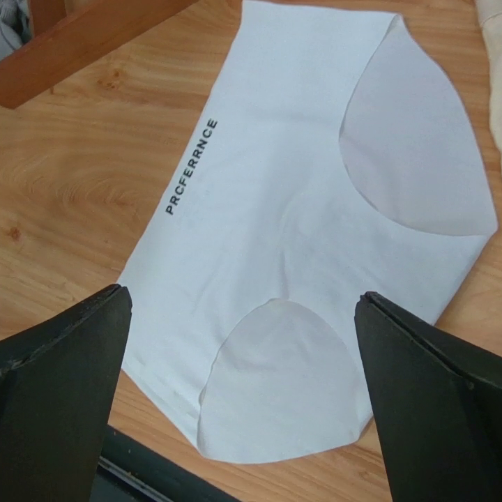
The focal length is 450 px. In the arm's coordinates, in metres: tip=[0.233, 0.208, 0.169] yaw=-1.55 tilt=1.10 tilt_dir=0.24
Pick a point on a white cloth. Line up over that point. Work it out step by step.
White cloth: at (267, 246)
Spot straight below the gripper: (342, 313)
Error right in the image ≈ -0.051 m
Error up in the image ≈ 0.048 m
Image right, in the arm's axes = (cos(yaw), sin(yaw)) = (cos(-1.55), sin(-1.55)) = (0.021, -1.000)
Image up, in the arm's axes = (-sin(yaw), cos(yaw)) = (1.000, 0.021)
Move = error right × image right + error up × image up = -0.051 × (0.021, -1.000) + 0.048 × (1.000, 0.021) = (0.047, 0.052) m
Target = tip + move = (0.233, 0.208) + (0.047, 0.052) = (0.280, 0.260) m
Length of the move = √(0.047² + 0.052²) = 0.070 m
Lined up already (within 0.02 m)? 0.070 ≥ 0.02, so no
